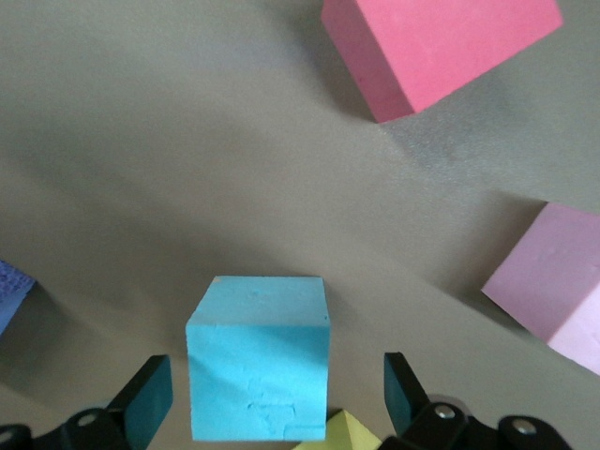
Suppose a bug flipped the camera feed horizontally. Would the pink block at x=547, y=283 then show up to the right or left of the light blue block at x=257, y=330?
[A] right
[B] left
[B] left
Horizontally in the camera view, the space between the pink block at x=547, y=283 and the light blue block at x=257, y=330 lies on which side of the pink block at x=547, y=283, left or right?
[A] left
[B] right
[A] left
